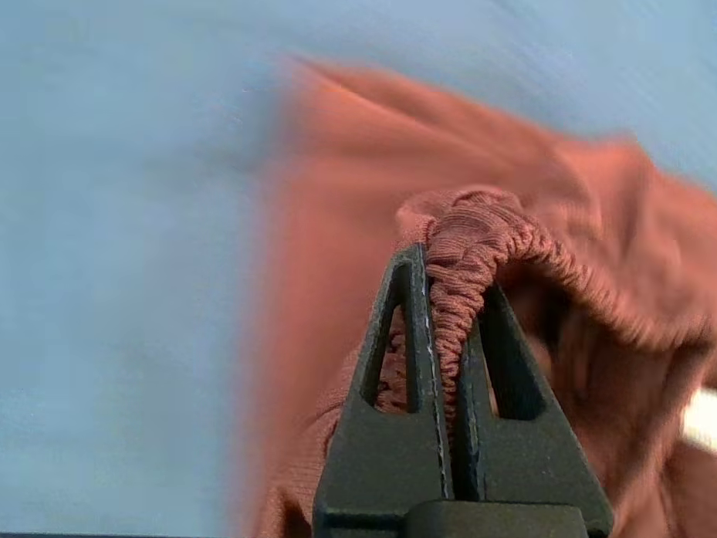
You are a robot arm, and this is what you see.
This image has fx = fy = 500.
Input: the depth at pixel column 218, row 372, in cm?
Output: 20.6 centimeters
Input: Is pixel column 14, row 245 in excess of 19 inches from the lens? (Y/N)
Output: N
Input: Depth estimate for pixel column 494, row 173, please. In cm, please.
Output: 23.9 centimeters
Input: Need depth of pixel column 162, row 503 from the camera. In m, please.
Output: 0.195 meters
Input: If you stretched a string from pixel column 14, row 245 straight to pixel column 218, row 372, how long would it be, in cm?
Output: 9.3 centimeters
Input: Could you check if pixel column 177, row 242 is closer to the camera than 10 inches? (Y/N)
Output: Y
